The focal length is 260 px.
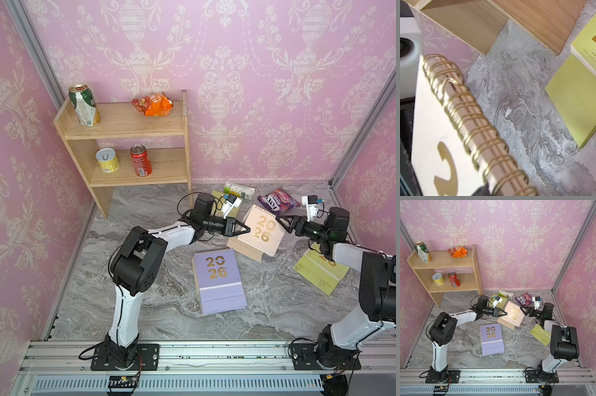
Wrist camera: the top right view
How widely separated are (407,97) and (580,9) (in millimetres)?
346

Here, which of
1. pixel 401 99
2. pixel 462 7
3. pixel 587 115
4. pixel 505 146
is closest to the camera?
pixel 505 146

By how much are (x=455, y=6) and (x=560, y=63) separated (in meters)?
0.435

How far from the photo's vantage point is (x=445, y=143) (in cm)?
14.7

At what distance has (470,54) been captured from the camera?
3.036ft

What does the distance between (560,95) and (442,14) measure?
0.487 m

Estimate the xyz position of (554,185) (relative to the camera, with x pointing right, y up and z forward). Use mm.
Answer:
(71, -100, 329)

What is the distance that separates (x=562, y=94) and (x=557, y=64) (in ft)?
0.259

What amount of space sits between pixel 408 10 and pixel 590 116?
0.222 m

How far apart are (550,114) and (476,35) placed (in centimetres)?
46.8

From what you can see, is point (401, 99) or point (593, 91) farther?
point (593, 91)

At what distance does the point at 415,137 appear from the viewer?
199 millimetres

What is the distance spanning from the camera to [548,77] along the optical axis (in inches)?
18.00

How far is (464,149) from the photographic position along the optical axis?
126 mm

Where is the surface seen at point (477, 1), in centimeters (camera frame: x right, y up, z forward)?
(-5.8, 26.7, 79.0)

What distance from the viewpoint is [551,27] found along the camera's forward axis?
1.480ft

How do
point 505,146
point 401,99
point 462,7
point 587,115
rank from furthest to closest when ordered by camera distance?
point 462,7 > point 587,115 > point 401,99 > point 505,146

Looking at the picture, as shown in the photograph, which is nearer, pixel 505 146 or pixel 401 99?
pixel 505 146

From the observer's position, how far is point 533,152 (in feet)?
1.309

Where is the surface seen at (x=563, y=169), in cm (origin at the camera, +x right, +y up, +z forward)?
(8.2, -8.3, 32.8)

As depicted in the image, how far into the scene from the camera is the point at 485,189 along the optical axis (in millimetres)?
105

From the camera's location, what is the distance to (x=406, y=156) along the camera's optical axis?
0.732 feet
